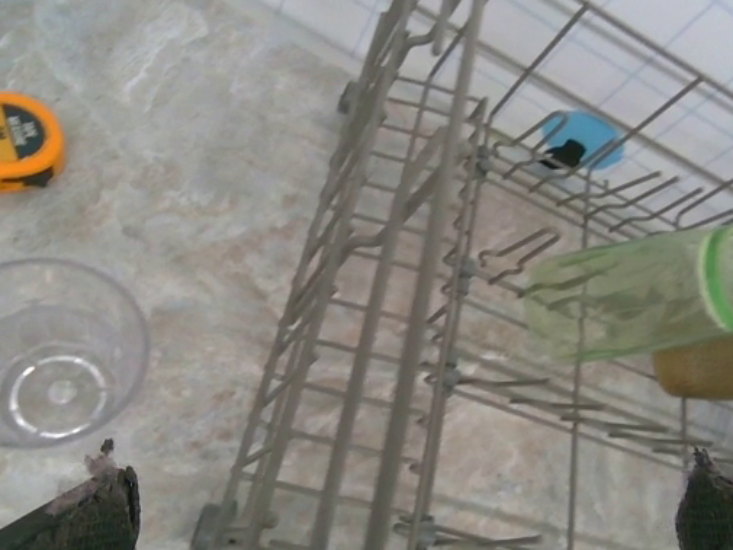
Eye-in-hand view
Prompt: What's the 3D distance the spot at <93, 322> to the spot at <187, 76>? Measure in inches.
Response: 8.5

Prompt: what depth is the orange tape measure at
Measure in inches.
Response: 13.8

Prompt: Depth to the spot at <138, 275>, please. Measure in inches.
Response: 14.4

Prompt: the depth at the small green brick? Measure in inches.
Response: Not in this picture

